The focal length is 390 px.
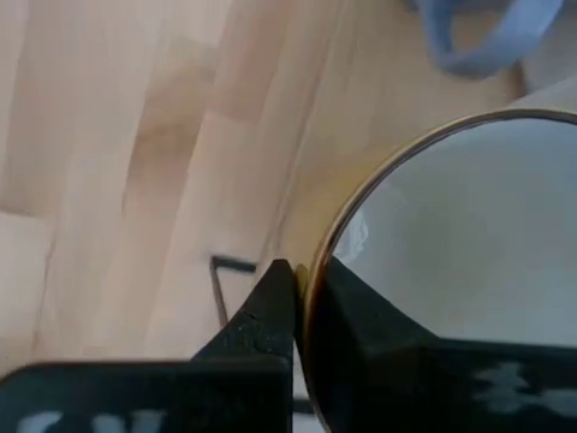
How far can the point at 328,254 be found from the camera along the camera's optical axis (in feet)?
0.31

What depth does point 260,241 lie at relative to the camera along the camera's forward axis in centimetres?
36.6

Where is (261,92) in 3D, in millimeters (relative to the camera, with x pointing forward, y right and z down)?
(329, -23, -105)

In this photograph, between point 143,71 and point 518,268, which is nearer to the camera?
point 518,268

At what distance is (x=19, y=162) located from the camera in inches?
11.59

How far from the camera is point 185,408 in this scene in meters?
0.04

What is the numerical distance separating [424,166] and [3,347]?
390 mm

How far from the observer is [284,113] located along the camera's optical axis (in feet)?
1.11

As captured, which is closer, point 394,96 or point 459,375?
point 459,375

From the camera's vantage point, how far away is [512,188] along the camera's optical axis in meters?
0.12

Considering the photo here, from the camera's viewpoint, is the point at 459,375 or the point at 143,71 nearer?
the point at 459,375

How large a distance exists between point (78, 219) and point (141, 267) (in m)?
0.07

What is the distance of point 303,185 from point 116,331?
0.731 ft

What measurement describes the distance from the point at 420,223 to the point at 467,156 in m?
0.02

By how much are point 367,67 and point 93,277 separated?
305mm

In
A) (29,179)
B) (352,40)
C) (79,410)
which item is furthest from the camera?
(352,40)

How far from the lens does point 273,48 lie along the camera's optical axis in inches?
12.67

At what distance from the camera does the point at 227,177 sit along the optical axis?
0.34m

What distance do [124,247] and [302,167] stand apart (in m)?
0.17

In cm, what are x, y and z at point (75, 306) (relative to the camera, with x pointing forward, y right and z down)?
(33.7, -19.3, 8.1)

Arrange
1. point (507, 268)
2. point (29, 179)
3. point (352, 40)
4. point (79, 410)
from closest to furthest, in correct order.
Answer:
point (79, 410) < point (507, 268) < point (29, 179) < point (352, 40)

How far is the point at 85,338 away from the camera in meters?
0.35

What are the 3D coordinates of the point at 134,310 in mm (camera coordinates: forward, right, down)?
(353, -145, 88)
